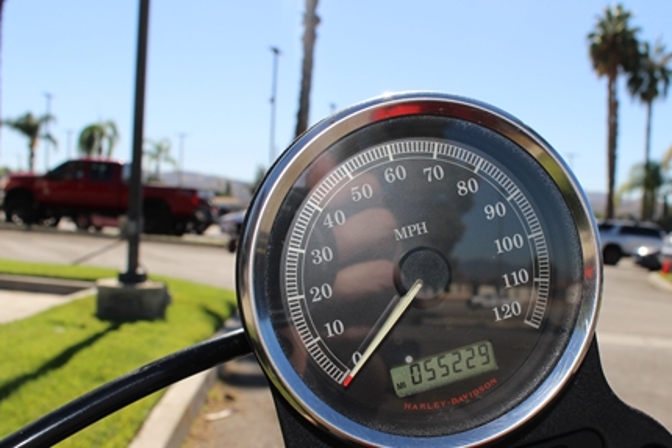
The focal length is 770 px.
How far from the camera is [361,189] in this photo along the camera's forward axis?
1054 millimetres

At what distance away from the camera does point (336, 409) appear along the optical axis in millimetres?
1004

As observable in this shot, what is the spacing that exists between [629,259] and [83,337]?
95.2 ft

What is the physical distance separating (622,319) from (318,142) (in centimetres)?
1209

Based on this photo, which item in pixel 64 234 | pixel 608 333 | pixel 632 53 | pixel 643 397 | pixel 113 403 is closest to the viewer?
pixel 113 403

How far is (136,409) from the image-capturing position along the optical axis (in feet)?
16.8

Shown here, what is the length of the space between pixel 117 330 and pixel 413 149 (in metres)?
6.84

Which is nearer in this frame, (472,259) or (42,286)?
(472,259)

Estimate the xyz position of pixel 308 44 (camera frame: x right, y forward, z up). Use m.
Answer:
(-0.66, 19.37, 4.41)

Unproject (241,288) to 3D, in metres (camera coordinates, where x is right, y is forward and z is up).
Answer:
(-0.12, 1.00, -0.08)

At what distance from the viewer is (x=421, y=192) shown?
1056 mm

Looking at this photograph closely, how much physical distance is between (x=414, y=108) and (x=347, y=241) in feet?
0.64

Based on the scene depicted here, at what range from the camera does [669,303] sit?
14916 mm

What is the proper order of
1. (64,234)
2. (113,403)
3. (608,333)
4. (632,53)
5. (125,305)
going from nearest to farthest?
(113,403) < (125,305) < (608,333) < (64,234) < (632,53)

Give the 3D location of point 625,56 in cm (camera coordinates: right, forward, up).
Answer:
(1345, 3556, 776)

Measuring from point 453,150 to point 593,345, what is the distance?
1.09 ft

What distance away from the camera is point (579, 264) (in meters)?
1.07

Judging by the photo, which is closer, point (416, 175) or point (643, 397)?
point (416, 175)

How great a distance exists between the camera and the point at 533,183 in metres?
1.09

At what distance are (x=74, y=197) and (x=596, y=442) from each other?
2284 centimetres

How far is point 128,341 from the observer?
686 centimetres

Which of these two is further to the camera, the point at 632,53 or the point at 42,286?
the point at 632,53

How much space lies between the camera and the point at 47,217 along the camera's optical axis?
23.2 meters
